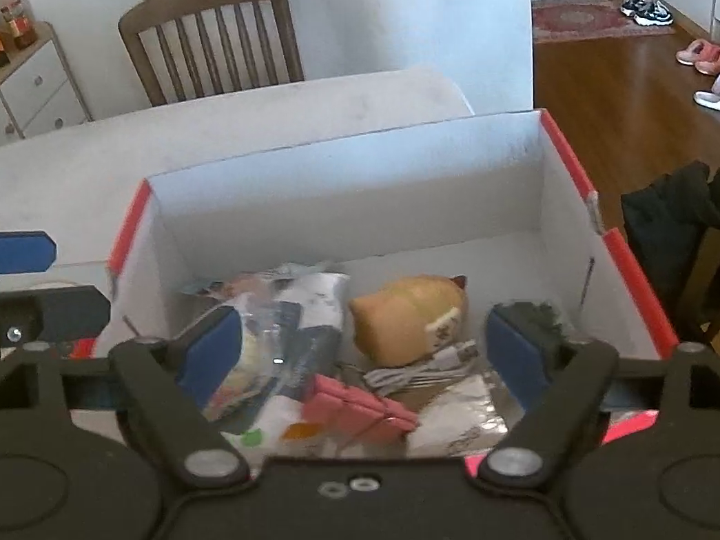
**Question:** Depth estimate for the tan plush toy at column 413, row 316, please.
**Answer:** Around 0.288 m.

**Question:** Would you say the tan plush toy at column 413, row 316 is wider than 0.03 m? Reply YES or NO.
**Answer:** YES

